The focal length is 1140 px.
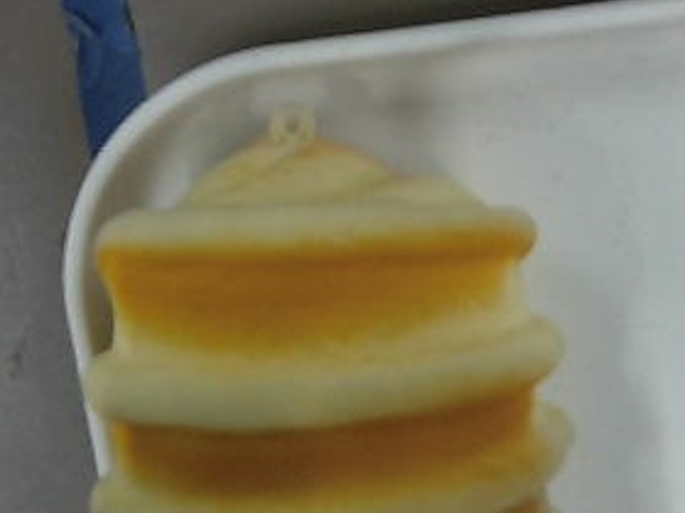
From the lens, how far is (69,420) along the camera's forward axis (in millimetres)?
184

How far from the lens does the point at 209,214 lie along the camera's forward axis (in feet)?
0.459

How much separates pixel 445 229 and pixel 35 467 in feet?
0.284

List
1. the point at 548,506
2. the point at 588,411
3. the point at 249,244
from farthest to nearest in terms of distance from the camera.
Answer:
the point at 588,411 → the point at 548,506 → the point at 249,244

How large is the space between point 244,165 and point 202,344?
2.8 cm

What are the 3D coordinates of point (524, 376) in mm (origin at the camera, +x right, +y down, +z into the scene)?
(23, 15, 146)

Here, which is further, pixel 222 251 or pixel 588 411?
pixel 588 411

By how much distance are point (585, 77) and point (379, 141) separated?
3.1 centimetres

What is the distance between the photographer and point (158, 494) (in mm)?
141

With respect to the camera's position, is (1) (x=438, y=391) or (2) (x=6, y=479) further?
(2) (x=6, y=479)

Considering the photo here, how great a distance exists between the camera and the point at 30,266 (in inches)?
6.99

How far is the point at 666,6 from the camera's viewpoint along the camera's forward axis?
155 millimetres

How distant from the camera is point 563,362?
0.178 meters

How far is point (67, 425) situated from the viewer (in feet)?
0.606

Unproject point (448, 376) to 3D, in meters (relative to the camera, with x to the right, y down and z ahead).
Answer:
(0.013, 0.014, 0.138)

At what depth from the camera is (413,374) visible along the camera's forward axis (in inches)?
5.37

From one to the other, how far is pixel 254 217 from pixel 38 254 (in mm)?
53

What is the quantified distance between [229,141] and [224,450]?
0.163 ft

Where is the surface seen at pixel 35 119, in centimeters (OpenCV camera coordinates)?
(-4.6, -2.1, 17.1)

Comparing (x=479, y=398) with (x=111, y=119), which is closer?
(x=479, y=398)

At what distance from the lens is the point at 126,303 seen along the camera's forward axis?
143 millimetres

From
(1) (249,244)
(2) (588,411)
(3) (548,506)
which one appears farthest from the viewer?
(2) (588,411)
